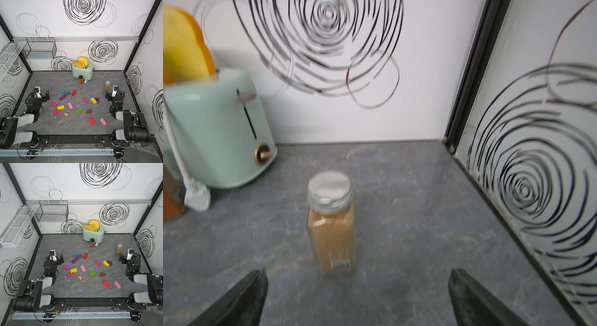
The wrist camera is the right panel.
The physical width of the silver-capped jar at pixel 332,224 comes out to 2 inches.
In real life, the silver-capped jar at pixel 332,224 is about 5 inches long.
